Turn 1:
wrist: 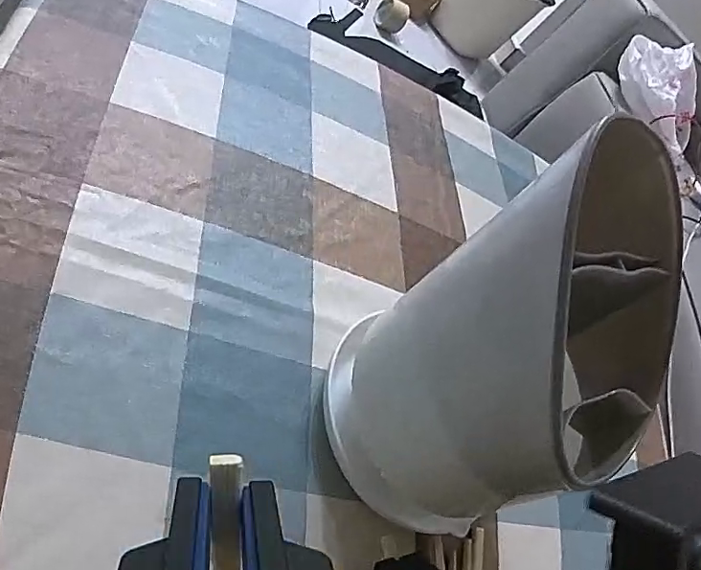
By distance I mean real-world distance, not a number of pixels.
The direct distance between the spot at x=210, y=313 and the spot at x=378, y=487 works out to 109 millimetres.
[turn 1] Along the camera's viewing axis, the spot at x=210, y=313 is 263 millimetres out.
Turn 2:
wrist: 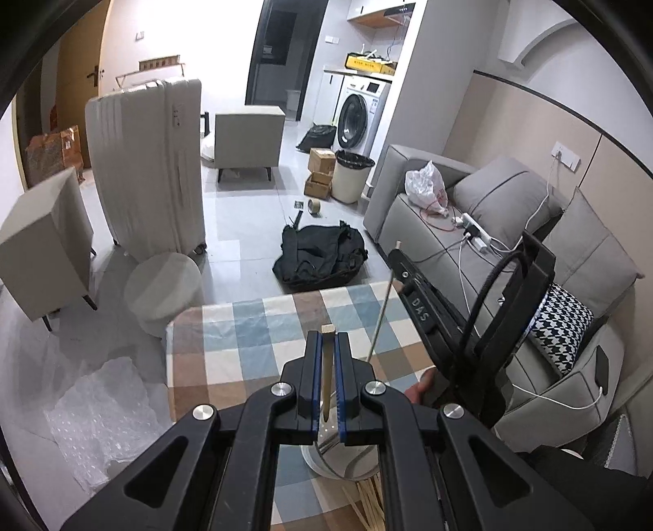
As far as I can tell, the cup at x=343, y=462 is 232 millimetres from the camera.
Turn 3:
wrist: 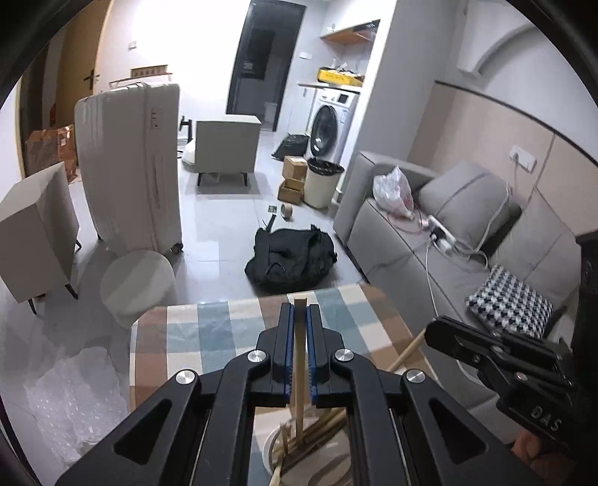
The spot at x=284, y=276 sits 892 millimetres from the camera.
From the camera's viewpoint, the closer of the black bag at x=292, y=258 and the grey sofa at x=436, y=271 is the grey sofa.
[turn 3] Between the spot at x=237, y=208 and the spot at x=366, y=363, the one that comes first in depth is the spot at x=366, y=363.
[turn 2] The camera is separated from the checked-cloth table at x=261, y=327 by 463 millimetres.
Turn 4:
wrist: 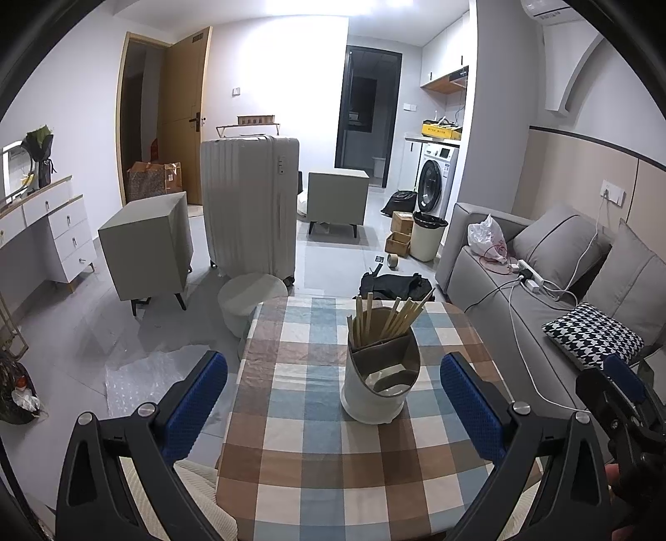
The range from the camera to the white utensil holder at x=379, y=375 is 362 millimetres.
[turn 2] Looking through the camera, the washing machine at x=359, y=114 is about 1563 millimetres away.
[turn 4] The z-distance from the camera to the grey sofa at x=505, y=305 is 768 millimetres.
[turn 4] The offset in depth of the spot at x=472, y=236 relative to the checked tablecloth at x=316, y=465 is 721 millimetres.
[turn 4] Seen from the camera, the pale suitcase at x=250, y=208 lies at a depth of 941 millimetres.
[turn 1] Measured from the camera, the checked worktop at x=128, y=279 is 247 millimetres away.
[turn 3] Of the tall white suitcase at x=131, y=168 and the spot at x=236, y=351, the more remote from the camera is the tall white suitcase at x=131, y=168.
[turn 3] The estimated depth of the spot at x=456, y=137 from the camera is 1102 millimetres.
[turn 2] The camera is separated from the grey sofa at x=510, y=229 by 832 millimetres.
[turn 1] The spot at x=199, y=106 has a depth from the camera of 328 millimetres.
